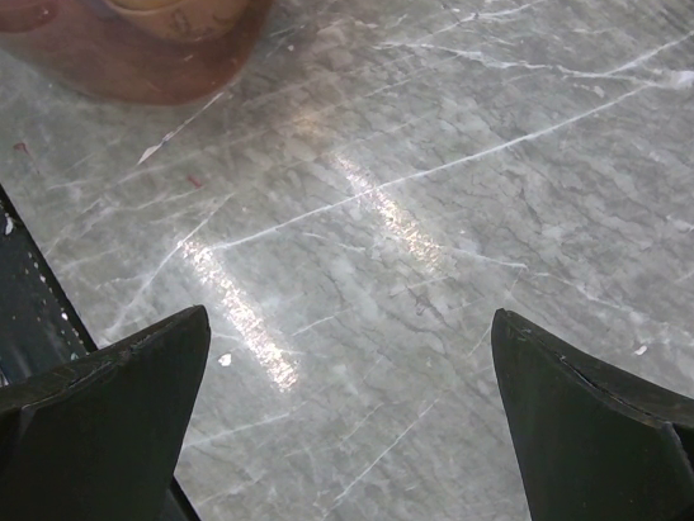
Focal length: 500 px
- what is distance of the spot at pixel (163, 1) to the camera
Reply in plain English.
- About 334 millimetres.
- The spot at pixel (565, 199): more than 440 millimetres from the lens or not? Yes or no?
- No.
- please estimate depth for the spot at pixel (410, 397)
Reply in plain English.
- Roughly 312 millimetres.
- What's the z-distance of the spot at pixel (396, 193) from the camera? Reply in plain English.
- About 347 millimetres.
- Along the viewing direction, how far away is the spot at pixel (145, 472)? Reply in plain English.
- Approximately 110 millimetres.
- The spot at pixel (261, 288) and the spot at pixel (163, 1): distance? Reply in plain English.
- Around 203 millimetres.
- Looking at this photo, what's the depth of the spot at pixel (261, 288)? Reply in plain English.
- Around 351 millimetres.
